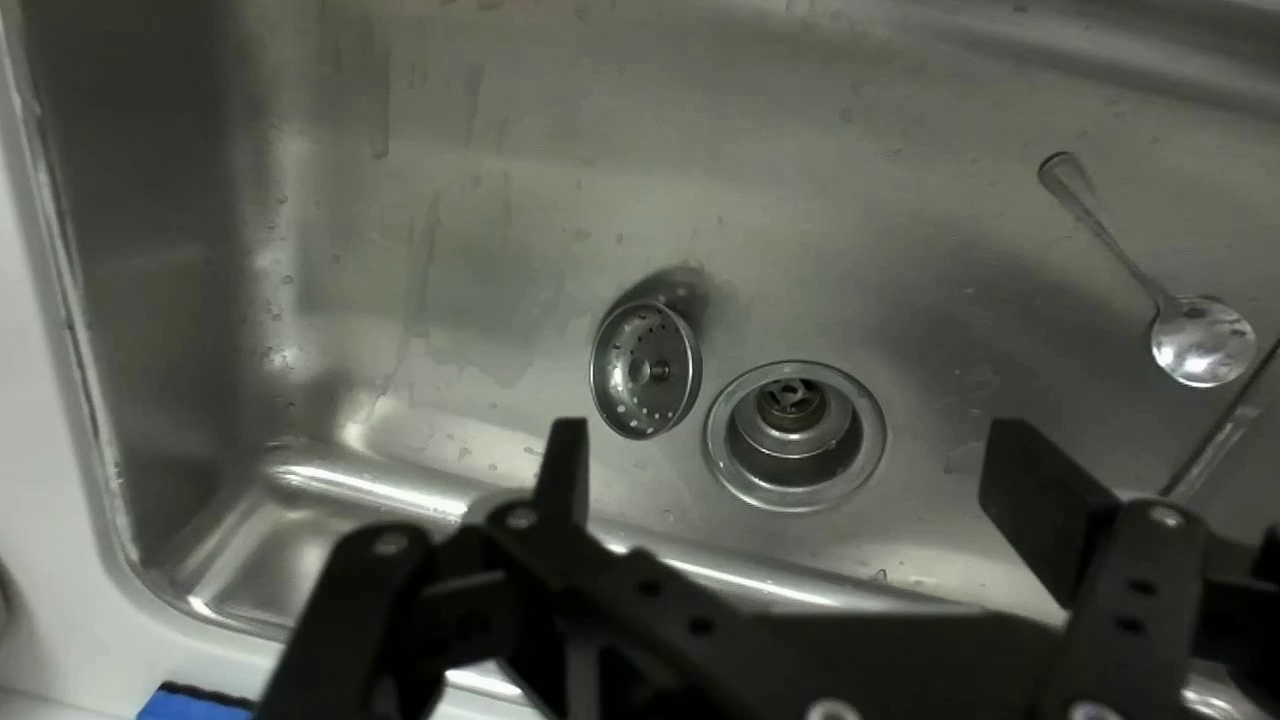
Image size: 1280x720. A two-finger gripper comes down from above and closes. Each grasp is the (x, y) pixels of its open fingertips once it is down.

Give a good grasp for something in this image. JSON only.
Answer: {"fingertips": [[588, 400], [718, 358]]}

